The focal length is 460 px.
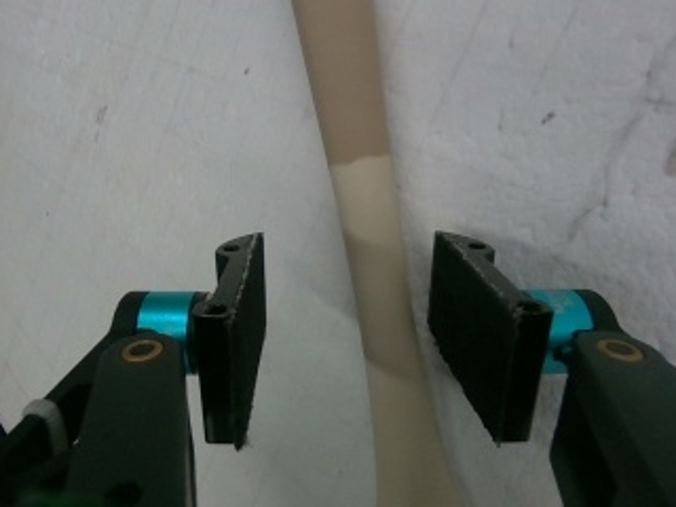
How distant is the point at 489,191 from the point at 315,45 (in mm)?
60

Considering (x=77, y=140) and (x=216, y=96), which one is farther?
(x=77, y=140)

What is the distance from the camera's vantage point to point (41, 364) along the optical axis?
20.3cm

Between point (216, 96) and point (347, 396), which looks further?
point (216, 96)

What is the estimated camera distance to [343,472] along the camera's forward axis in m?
0.12

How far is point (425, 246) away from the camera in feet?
0.38

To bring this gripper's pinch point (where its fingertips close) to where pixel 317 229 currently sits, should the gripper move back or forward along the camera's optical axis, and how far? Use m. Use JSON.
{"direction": "forward", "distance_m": 0.019}

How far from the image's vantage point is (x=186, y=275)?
0.16m

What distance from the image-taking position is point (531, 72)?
4.20 inches

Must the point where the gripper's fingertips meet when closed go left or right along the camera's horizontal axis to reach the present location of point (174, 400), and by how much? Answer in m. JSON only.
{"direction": "left", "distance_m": 0.021}

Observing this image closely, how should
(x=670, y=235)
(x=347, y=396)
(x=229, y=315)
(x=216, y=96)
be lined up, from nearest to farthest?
(x=229, y=315) < (x=670, y=235) < (x=347, y=396) < (x=216, y=96)

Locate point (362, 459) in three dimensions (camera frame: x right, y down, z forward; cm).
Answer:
(0.6, 5.4, 12.0)

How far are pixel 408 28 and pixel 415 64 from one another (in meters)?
0.01

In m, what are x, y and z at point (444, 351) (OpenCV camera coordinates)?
(0.020, 0.019, 0.090)

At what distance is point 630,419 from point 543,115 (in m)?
0.07

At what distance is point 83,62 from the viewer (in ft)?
0.67

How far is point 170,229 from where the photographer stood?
164mm

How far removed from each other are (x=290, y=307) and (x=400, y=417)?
0.04m

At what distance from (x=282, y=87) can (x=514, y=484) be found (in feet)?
0.40

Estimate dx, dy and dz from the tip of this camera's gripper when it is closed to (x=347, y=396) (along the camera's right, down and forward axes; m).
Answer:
(0.002, 0.032, 0.011)

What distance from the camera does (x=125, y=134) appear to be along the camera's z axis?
0.597 ft

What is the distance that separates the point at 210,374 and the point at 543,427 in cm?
7.1

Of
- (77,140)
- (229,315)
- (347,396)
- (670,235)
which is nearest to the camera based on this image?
(229,315)

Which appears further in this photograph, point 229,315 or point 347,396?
point 347,396

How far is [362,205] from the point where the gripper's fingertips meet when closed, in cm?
2.0

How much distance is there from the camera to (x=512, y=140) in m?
0.11

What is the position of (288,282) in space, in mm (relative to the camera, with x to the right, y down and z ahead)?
(-15, 8, 136)
